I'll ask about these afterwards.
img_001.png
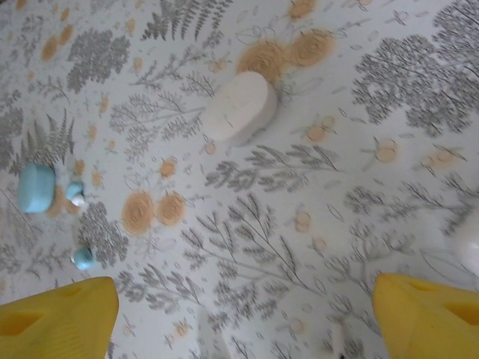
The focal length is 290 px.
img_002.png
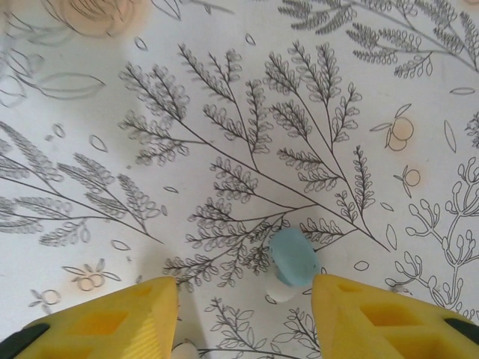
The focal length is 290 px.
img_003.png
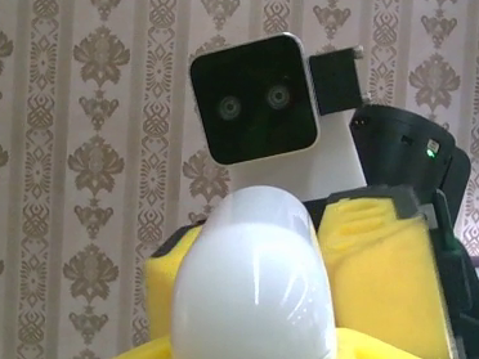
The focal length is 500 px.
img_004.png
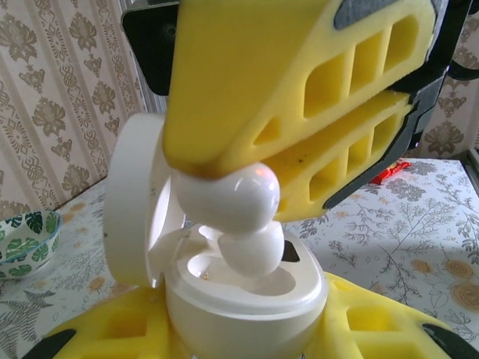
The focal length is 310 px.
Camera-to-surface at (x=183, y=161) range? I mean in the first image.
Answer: 261 mm
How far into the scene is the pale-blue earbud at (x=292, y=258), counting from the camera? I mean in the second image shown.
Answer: 111 mm
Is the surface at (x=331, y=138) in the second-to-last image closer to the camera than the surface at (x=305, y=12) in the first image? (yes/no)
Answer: yes
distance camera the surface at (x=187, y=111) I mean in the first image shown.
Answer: 270 mm
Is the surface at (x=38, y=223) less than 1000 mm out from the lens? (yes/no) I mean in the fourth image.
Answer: yes
